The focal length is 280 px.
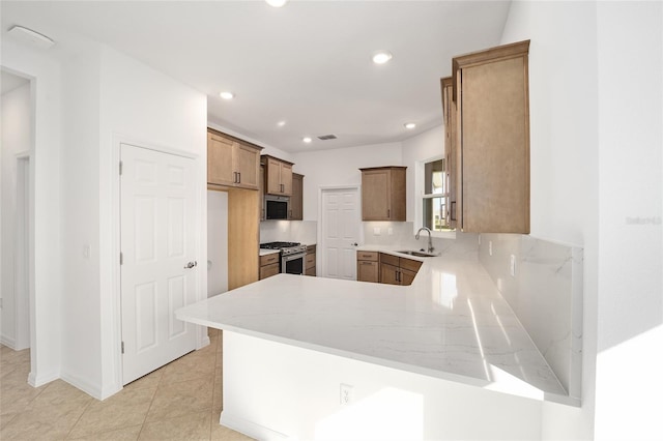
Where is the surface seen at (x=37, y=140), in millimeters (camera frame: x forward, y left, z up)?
(2293, 2387, 652)

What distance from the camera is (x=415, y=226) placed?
15.4ft

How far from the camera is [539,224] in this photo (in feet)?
3.84

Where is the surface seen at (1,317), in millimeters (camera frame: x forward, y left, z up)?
(3076, 3597, -1056)

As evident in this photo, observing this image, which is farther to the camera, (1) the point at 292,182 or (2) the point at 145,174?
(1) the point at 292,182

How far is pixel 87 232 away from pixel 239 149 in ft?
6.16

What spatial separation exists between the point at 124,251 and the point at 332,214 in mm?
3740

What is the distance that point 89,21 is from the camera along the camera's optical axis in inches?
74.0

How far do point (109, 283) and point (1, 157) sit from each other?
2.32 meters

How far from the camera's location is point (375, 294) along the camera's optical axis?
188 centimetres

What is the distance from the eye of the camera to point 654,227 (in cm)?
68

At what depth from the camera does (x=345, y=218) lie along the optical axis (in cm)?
550

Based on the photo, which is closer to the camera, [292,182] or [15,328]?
[15,328]

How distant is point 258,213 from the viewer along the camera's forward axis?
157 inches

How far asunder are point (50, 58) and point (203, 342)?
289cm

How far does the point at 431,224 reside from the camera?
14.8 feet

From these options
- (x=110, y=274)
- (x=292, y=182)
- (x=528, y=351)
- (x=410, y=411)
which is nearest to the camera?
(x=528, y=351)

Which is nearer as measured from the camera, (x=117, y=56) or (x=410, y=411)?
(x=410, y=411)

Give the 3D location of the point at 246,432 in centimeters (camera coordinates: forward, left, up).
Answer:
(175, 53, -132)

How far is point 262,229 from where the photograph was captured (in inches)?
199

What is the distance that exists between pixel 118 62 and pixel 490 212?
2861 mm

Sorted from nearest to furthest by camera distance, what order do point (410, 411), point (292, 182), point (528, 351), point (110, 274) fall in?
point (528, 351) → point (410, 411) → point (110, 274) → point (292, 182)

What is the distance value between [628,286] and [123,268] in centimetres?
289
